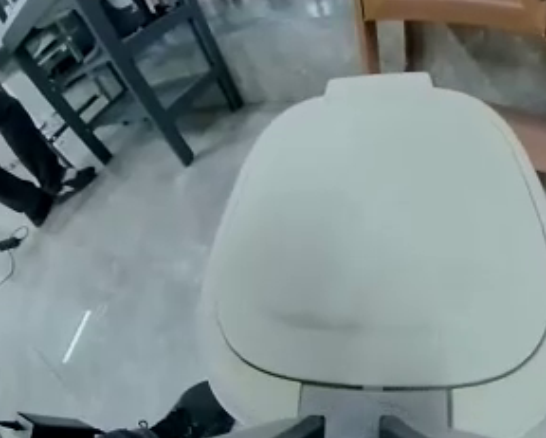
pixel (184, 357) or pixel (226, 173) in front: pixel (184, 357)
camera range to the lid at (385, 224): 15.2 cm
real distance pixel (173, 164) to the lid at (385, 224): 112.3 cm
camera range to pixel (211, 93): 129.8 cm
pixel (88, 281) depth: 93.0 cm
pixel (535, 315) distance from viewpoint: 9.1 cm
distance between pixel (88, 281) and pixel (184, 357): 54.4 cm
